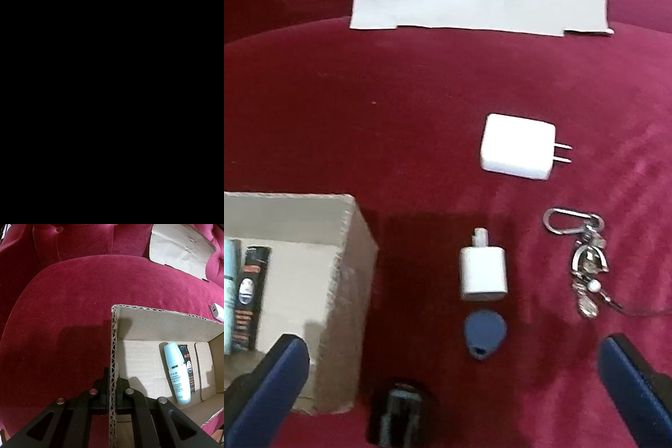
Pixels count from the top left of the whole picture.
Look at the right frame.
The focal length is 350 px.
narrower than 4 centimetres, the large white charger at column 518, row 147?
no

Can you estimate how wide the blue tag at column 484, row 333 actually is (centimetres)?
2.8 centimetres

Range to the small white plug at column 484, row 274 (centimetres)?
21.6 centimetres

how far is the keychain at column 585, row 262 from the small white plug at column 484, row 274 in real life
Report lengths in centimetres.
7.8 centimetres

How far away from the viewer does the black tube at column 249, row 302 sit (centimetres)?
21.7 centimetres

